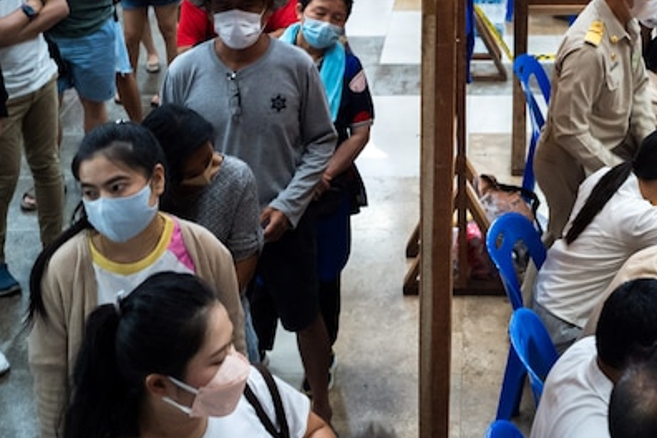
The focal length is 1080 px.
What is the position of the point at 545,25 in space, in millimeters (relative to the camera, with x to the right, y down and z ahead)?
(1632, -1460, 8011)

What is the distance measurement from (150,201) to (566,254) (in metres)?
1.46

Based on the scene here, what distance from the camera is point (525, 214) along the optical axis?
13.7 ft

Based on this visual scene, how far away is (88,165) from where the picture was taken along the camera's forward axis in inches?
101

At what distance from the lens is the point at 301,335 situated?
3.87 meters

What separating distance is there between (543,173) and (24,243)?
262cm

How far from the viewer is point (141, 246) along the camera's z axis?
2.61m

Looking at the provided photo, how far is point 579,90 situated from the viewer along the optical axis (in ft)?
12.9

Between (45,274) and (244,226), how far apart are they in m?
0.67

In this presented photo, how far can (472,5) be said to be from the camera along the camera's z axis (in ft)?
18.2

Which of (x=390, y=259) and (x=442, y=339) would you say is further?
(x=390, y=259)

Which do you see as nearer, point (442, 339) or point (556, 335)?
point (442, 339)

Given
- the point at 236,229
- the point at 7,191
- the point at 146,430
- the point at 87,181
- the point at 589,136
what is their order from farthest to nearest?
the point at 7,191 > the point at 589,136 > the point at 236,229 > the point at 87,181 > the point at 146,430

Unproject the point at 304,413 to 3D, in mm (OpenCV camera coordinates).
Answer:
(-48, 421, 2419)

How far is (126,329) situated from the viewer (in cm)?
206

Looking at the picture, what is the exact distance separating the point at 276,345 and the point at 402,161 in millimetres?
1776

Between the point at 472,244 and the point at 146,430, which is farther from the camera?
the point at 472,244

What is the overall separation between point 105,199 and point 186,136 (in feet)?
1.45

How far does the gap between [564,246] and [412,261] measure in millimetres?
1641

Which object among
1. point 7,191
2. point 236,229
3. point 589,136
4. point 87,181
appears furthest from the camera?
point 7,191

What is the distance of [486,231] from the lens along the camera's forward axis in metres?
4.06

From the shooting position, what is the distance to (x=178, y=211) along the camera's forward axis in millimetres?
3033

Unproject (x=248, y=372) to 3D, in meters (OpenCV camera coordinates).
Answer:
(-0.15, 0.30, 2.17)
